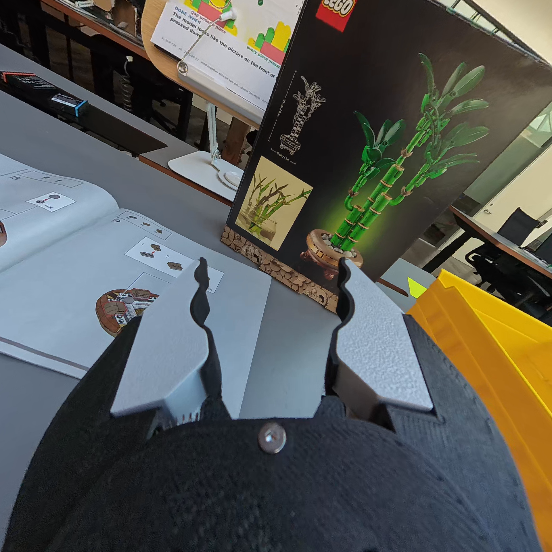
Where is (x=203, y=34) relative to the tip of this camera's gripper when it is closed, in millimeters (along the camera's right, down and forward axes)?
(-86, -282, 130)

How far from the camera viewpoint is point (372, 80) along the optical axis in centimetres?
18.4

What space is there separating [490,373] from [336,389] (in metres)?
0.212

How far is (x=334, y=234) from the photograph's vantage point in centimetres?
25.1

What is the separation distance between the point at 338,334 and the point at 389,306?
2.8 cm

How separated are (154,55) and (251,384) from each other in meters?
0.420

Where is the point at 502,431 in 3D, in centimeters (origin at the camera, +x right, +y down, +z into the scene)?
(17.3, 11.9, 17.7)

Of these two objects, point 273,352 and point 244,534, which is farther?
point 273,352

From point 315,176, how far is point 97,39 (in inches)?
79.91

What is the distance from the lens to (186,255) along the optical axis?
0.260 metres

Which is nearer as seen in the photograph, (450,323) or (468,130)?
(468,130)

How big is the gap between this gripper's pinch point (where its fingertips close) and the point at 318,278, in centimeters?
14.2

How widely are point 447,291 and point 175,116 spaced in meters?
3.190

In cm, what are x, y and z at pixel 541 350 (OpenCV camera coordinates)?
(37.4, 10.5, 32.6)

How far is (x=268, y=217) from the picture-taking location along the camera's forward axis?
26.8cm

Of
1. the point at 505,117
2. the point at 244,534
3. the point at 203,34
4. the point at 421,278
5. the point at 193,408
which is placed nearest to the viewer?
the point at 244,534

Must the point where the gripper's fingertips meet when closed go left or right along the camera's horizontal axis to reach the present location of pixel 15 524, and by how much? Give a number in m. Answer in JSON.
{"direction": "left", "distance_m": 0.046}

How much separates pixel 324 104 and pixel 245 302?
0.199 m

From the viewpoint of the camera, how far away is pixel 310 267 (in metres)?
0.280

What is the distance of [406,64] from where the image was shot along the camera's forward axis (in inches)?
6.85

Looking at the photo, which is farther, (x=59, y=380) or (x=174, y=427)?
(x=59, y=380)

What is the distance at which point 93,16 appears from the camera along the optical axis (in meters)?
1.367

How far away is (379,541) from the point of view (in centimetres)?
3.8

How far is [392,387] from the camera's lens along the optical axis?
6.4 centimetres

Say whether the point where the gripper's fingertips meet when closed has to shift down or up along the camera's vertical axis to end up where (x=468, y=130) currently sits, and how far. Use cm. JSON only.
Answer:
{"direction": "up", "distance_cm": 10.0}

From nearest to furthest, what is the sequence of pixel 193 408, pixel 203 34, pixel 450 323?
pixel 193 408
pixel 450 323
pixel 203 34

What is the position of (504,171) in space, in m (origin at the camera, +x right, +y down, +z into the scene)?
(3.487, -1.591, 3.527)
